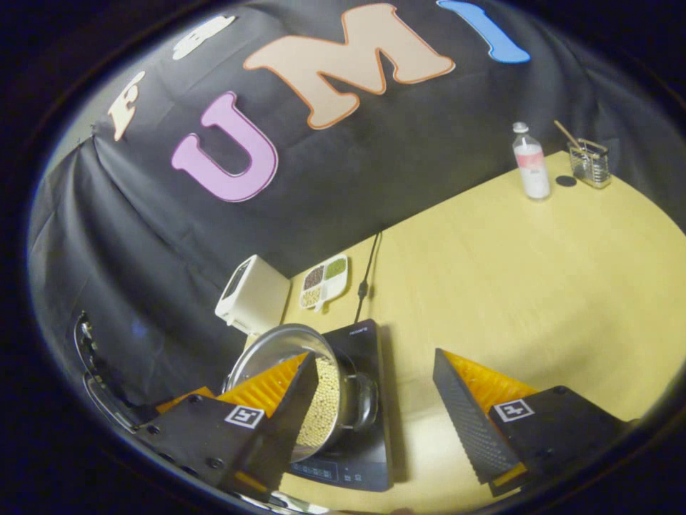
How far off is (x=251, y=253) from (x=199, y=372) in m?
0.548

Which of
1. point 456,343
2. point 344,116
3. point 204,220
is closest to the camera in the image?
point 456,343

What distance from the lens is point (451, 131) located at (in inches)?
15.89

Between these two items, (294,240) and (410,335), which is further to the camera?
(294,240)

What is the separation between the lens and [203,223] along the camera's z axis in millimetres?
599

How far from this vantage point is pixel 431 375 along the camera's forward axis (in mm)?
272

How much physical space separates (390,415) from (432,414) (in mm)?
65

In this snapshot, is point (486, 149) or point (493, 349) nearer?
point (493, 349)

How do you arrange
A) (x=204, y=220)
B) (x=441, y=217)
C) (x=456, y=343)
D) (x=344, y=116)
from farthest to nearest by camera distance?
1. (x=204, y=220)
2. (x=441, y=217)
3. (x=344, y=116)
4. (x=456, y=343)

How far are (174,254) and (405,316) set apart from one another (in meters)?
0.787

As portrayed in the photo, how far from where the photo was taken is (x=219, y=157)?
0.461m

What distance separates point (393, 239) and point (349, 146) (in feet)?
0.938

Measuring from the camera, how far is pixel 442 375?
0.111m

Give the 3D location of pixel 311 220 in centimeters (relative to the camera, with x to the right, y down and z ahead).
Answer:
(-8.5, -11.0, 59.7)

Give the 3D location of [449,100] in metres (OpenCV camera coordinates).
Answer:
(0.214, -0.394, 0.347)

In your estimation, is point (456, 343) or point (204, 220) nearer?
point (456, 343)

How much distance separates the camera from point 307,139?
1.446 ft

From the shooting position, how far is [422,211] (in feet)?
1.874

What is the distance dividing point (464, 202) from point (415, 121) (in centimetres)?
26.3

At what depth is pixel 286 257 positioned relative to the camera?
68.3 cm

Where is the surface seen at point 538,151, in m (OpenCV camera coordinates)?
(0.355, -0.235, 0.265)

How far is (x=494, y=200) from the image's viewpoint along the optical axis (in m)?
0.448

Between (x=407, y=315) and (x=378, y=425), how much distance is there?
0.223 m
